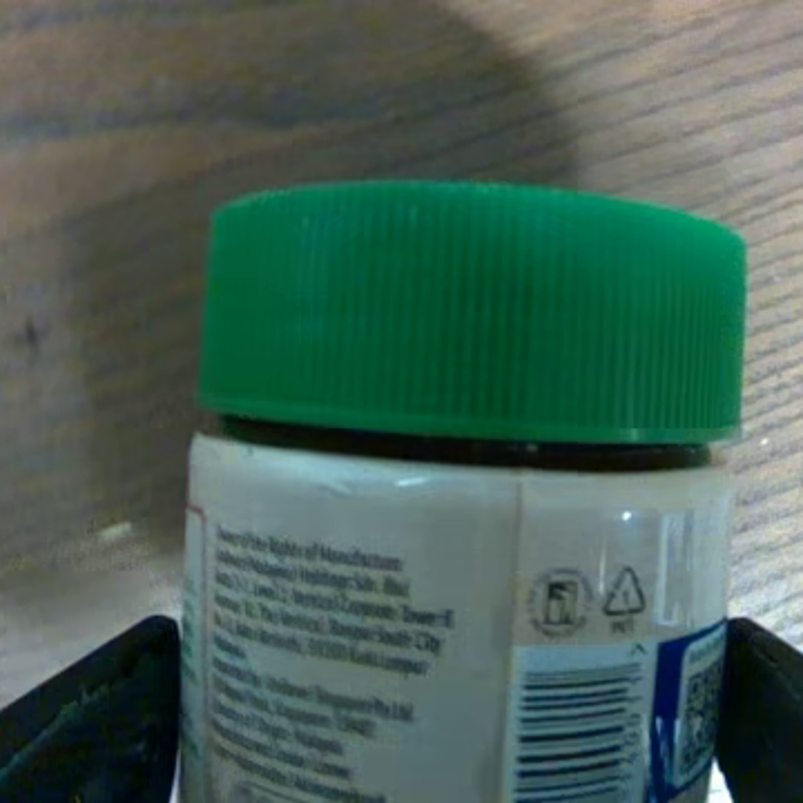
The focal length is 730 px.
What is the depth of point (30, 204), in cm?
11.7
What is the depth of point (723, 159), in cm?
12.9
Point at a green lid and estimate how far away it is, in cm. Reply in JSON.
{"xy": [462, 311], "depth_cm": 6.5}
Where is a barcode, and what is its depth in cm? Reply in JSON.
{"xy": [581, 705], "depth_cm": 6.8}
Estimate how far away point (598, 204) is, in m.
0.067
